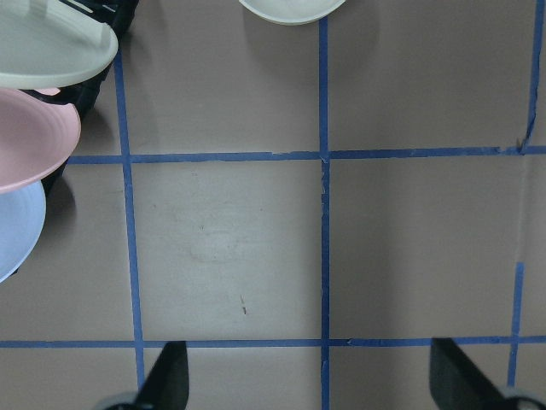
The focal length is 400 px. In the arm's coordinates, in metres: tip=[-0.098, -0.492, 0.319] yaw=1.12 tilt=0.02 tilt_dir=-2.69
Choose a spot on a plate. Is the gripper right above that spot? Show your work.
Plate: at (54, 46)
Spot straight below the gripper: (290, 225)
Gap right in the image ≈ -0.239 m
Gap up in the image ≈ 0.201 m
Image right, in the arm's axes = (cos(yaw), sin(yaw)) = (cos(1.12), sin(1.12)) = (0.436, 0.900)
Image up, in the arm's axes = (-sin(yaw), cos(yaw)) = (-0.900, 0.436)
Move = gap right * image right + gap up * image up = -0.239 * (0.436, 0.900) + 0.201 * (-0.900, 0.436) = (-0.285, -0.127) m
Goal = tip + move = (-0.098, -0.492) + (-0.285, -0.127) = (-0.383, -0.619) m
Length of the move = sqrt((-0.285)^2 + (-0.127)^2) = 0.312 m
Lined up (within 0.02 m)? 0.312 >= 0.02, so no
